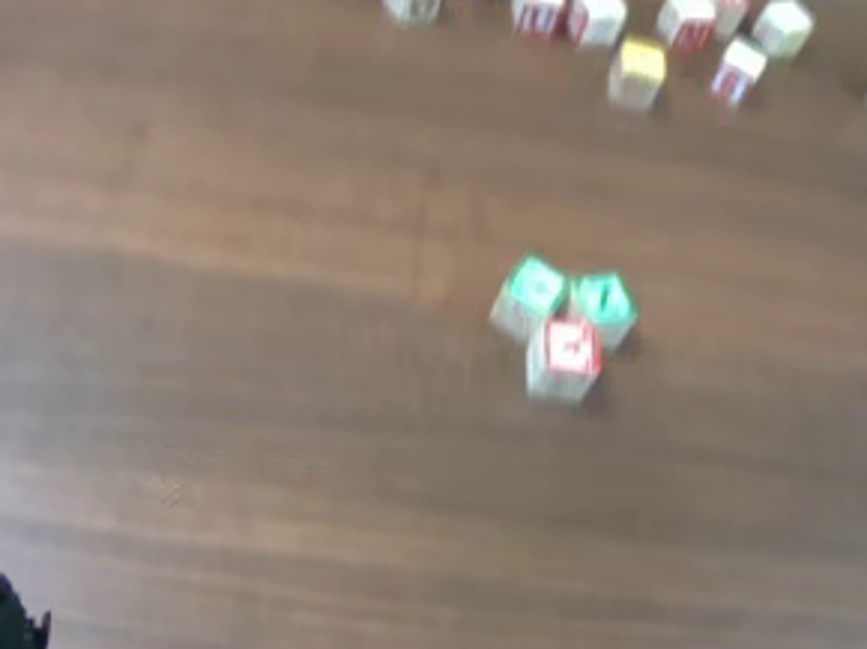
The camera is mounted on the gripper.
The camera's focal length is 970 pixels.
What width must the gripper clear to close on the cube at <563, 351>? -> 3.9cm
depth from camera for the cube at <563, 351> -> 50.5cm
